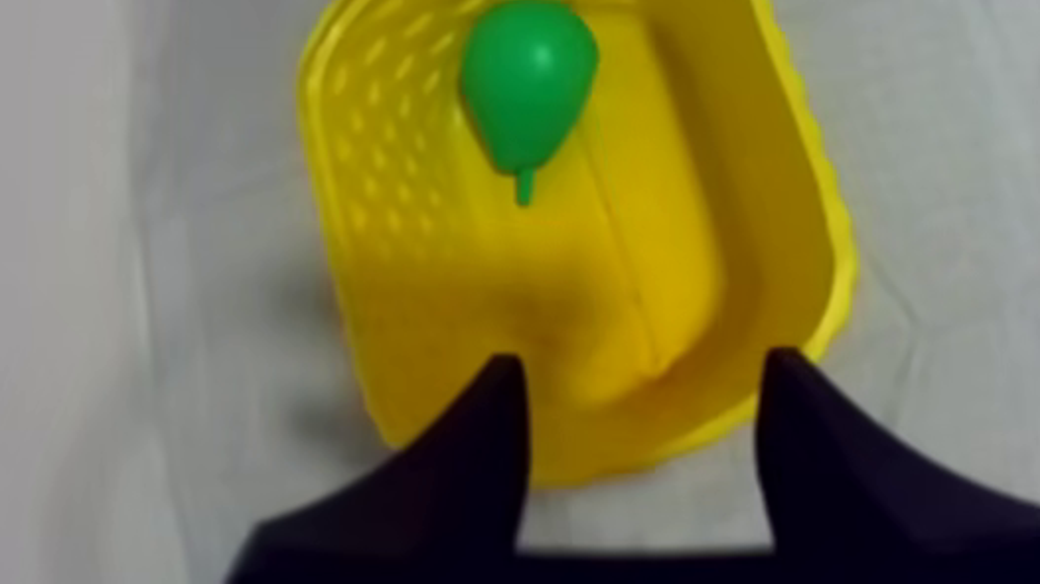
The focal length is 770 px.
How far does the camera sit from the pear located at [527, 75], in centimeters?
roughly 35.3 cm

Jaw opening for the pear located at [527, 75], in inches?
roughly 2.5 in

